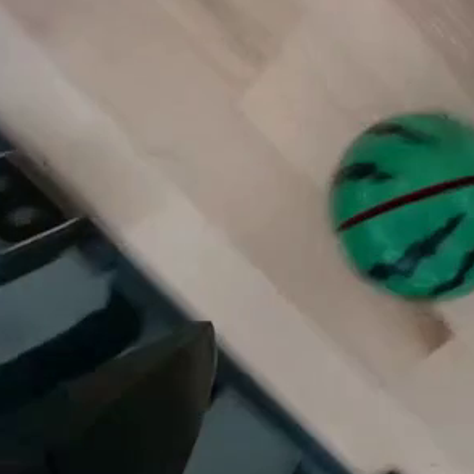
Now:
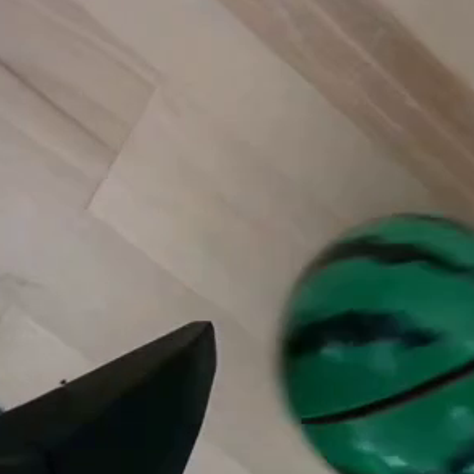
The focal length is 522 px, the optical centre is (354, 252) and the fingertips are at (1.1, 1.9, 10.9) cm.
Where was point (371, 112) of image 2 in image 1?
[448, 44]
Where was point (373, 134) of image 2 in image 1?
[448, 60]
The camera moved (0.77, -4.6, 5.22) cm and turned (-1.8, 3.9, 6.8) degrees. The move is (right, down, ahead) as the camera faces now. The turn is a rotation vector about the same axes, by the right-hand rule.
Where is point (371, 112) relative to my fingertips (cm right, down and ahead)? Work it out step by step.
Same point in image 1: (448, 44)
Lens distortion: small
With the camera's turn undone = (448, 44) rotated by (1.8, -3.9, -6.8) degrees = (387, 19)
Shift in y = 19 - 112 = -93 px
Pixels from centre = 19 - 252 = -233 px
Depth = (focal length * move down - pixels from centre * move ahead) / shift = (522 * (-4.6) - (-233) * 5.22) / (-93) = (-2401.2 - (-1216.26)) / (-93) = -1184.94 / (-93) = 12.7 cm
Right of the camera = (x - centre x) * depth / focal length = (371 - 354) * 12.7 / 522 = 0.4 cm
Down from the camera = (y - centre y) * depth / focal length = (112 - 252) * 12.7 / 522 = -3.4 cm
From the fingertips = (right, down, depth) - fingertips = (0.4, -3.4, 12.7) - (1.1, 1.9, 10.9) = (-0.7, -5.3, 1.8) cm
Between the fingers? no
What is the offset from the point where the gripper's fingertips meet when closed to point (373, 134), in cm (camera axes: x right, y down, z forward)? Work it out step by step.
Same point in image 1: (448, 60)
Lens distortion: small
With the camera's turn undone = (448, 60) rotated by (1.8, -3.9, -6.8) degrees = (388, 35)
Shift in y = 35 - 134 = -99 px
Pixels from centre = 35 - 252 = -217 px
Depth = (focal length * move down - pixels from centre * move ahead) / shift = (522 * (-4.6) - (-217) * 5.22) / (-99) = (-2401.2 - (-1132.74)) / (-99) = -1268.46 / (-99) = 12.8 cm
Right of the camera = (x - centre x) * depth / focal length = (373 - 354) * 12.8 / 522 = 0.5 cm
Down from the camera = (y - centre y) * depth / focal length = (134 - 252) * 12.8 / 522 = -2.9 cm
From the fingertips = (right, down, depth) - fingertips = (0.5, -2.9, 12.8) - (1.1, 1.9, 10.9) = (-0.6, -4.8, 1.9) cm
Between the fingers? no
